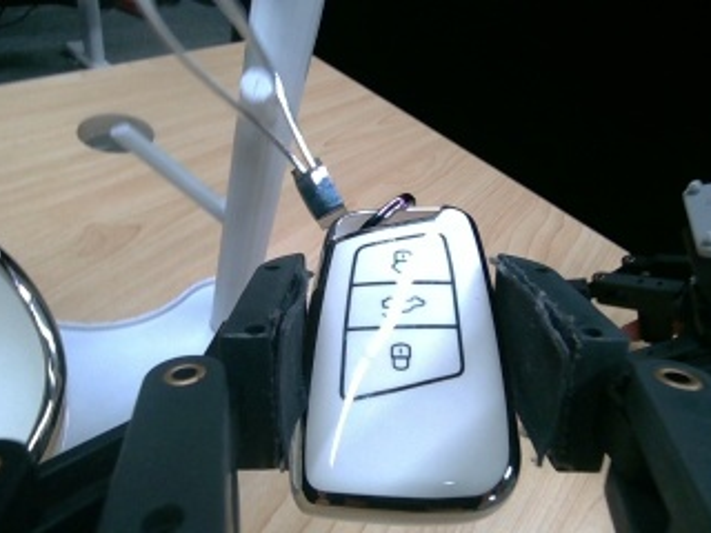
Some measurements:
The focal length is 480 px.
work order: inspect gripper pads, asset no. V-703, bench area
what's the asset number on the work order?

V-703

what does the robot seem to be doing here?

it seems to be gripping a car key that's attached to a wire loop by a stand.

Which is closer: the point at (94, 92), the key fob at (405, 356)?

the key fob at (405, 356)

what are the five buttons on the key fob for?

it only shows three buttons, not five

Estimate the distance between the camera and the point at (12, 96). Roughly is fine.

~33 centimetres

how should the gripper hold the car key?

gently by the sides, without pressing the buttons

